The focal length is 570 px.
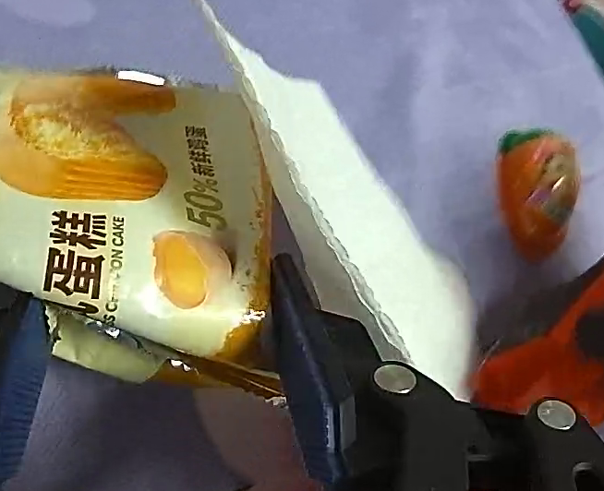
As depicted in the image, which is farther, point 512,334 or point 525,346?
point 512,334

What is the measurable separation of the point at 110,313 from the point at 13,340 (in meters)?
0.020

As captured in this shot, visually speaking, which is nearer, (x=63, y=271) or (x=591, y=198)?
(x=63, y=271)

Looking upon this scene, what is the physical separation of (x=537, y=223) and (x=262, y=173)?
0.549 ft

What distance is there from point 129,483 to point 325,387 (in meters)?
0.092

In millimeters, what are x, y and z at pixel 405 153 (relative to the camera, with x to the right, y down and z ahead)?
(44, -37, 233)

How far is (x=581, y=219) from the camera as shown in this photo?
27.8 centimetres

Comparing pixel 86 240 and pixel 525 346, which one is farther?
pixel 525 346

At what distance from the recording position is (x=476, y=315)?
22.2cm

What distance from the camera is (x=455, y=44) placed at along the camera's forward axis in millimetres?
277

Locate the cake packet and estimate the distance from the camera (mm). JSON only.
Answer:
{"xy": [109, 214], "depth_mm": 105}

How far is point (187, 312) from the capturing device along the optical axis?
0.339 feet

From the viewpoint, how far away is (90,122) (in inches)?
4.55

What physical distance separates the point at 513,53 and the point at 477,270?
0.145 m

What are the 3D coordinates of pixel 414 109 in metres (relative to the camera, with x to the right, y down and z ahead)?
(0.051, -0.058, 0.245)

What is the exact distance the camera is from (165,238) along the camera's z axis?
10.7 cm

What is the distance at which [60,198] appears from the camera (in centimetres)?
10.4

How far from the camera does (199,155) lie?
0.119 meters
